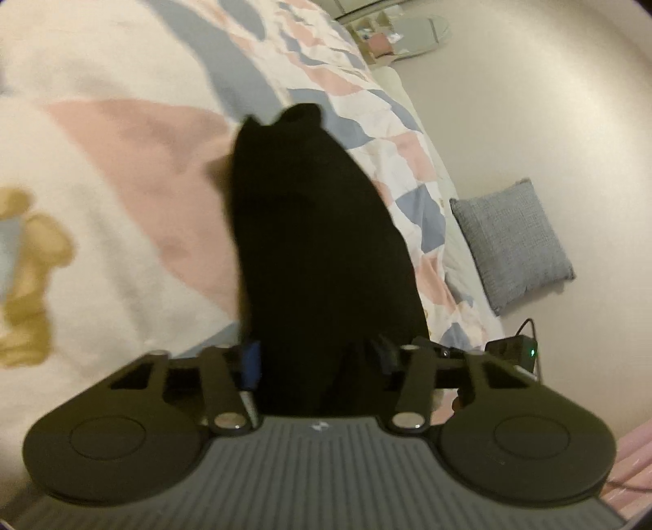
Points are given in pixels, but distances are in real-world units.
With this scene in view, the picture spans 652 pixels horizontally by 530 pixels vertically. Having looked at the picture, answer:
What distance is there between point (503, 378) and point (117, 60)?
20.7 centimetres

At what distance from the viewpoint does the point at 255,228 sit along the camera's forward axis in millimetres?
149

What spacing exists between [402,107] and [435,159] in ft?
1.666

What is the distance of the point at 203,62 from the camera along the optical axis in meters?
0.163

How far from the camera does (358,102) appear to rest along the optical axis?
519 millimetres

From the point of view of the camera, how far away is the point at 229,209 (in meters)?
0.157

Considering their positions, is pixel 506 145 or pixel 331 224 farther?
pixel 506 145

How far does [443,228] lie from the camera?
1.886 feet

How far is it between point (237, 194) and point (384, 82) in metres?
1.367

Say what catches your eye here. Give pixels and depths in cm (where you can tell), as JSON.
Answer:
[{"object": "quilt", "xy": [122, 171], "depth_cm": 9.6}, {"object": "cushion", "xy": [509, 241], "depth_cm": 85.4}, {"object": "folded garment", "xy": [318, 253]}]

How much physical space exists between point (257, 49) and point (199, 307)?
15.20 inches

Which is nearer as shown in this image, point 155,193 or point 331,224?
point 155,193

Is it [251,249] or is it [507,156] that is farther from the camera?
[507,156]

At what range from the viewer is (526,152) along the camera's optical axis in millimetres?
1007

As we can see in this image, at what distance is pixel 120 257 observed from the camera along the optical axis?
8.6 centimetres

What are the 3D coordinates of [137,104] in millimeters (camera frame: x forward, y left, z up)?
(110, 86, 74)

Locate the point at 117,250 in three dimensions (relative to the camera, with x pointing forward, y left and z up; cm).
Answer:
(8.5, 6.8, 0.4)

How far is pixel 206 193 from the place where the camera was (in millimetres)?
143
